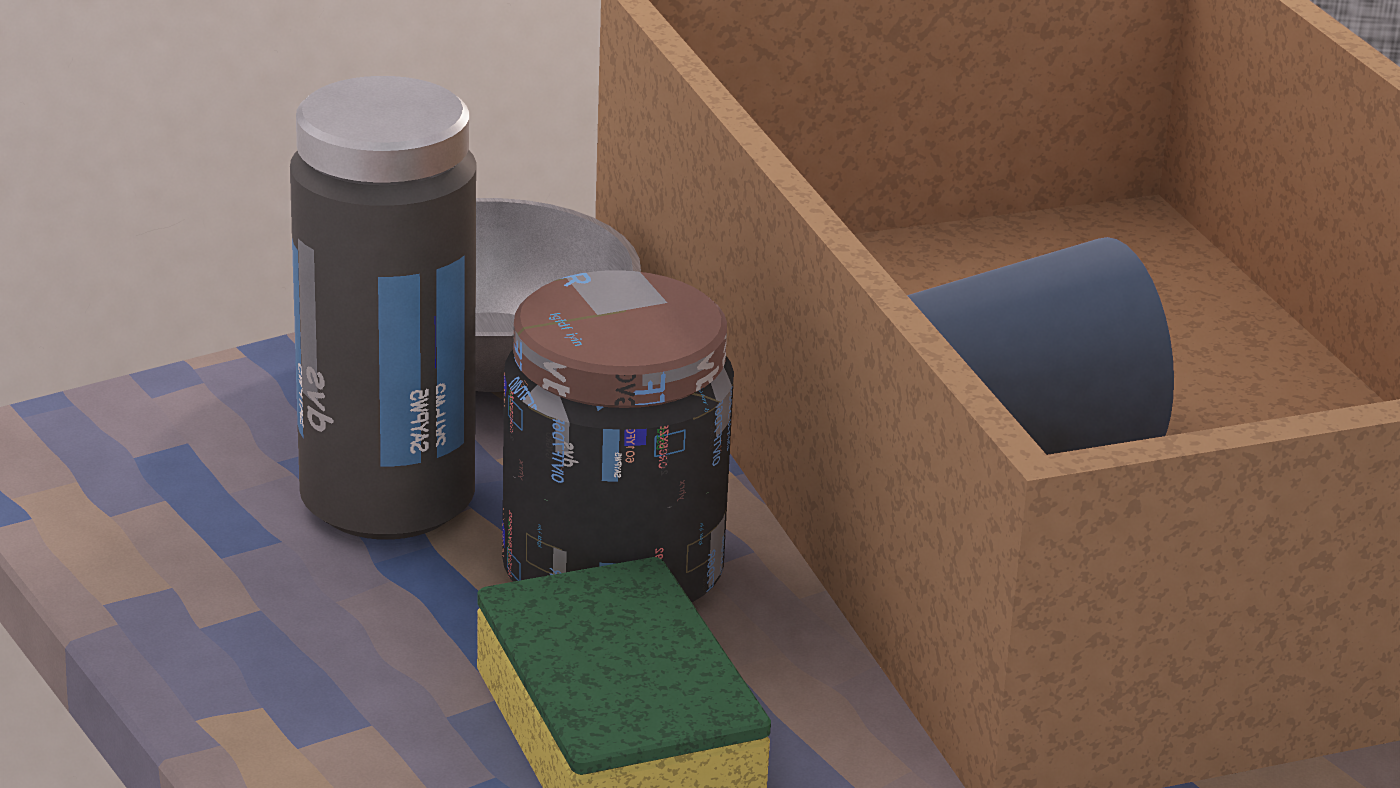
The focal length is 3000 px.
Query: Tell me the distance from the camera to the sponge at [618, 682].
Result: 0.900 m.
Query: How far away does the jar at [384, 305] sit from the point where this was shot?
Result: 0.970 m.
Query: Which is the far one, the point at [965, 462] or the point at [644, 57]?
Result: The point at [644, 57].
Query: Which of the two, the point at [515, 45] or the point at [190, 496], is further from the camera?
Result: The point at [515, 45].
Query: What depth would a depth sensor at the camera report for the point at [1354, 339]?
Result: 1.141 m.
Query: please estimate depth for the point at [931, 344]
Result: 0.907 m.
